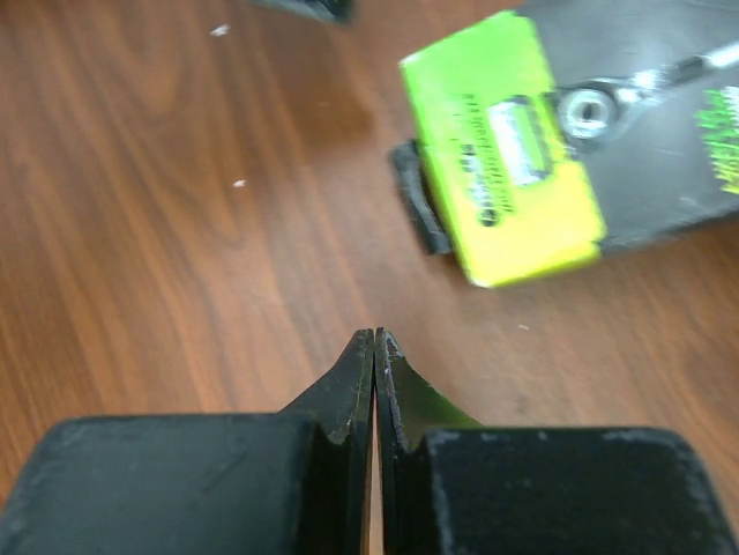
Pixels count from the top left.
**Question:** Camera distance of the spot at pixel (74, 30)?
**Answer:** 257 mm

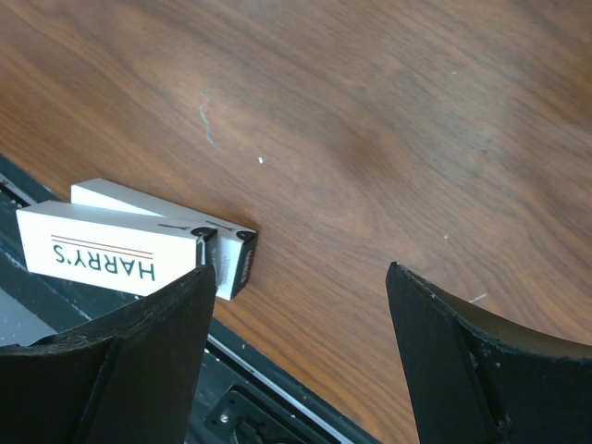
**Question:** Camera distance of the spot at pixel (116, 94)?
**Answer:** 320 mm

